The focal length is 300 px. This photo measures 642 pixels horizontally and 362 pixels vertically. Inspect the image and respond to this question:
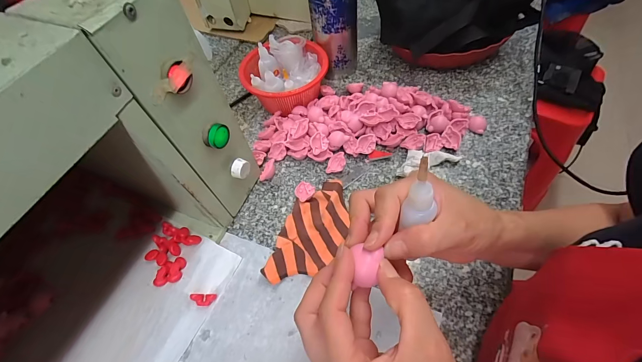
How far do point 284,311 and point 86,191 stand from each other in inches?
14.04

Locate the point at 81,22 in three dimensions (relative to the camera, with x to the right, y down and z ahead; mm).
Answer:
(-161, -106, 199)

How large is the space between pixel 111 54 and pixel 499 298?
1.455ft

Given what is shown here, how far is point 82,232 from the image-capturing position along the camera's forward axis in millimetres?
422

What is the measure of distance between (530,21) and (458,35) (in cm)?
14.0

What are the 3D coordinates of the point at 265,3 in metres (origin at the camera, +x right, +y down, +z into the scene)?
(-0.129, -0.408, 0.683)

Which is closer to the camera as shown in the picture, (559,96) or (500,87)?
(500,87)

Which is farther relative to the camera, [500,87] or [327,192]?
[500,87]

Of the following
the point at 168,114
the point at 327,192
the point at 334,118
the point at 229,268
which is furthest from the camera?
the point at 334,118

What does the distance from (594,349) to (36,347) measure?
1.712 feet

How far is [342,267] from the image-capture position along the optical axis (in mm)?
189

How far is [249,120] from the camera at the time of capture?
0.545 metres

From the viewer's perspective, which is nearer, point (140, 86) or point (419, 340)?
point (419, 340)

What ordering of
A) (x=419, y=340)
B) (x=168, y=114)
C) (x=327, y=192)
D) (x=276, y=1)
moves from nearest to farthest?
(x=419, y=340)
(x=168, y=114)
(x=327, y=192)
(x=276, y=1)

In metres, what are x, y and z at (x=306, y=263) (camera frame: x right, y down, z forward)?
(-0.019, 0.105, 0.378)

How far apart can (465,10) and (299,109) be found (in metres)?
0.305

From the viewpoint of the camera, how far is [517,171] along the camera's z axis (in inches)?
16.97

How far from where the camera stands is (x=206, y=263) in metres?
0.390

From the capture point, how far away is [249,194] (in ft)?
1.468

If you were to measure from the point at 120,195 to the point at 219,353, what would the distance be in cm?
27.7

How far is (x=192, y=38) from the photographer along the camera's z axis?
0.893 feet

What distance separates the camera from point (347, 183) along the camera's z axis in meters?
0.448

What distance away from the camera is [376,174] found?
0.453m
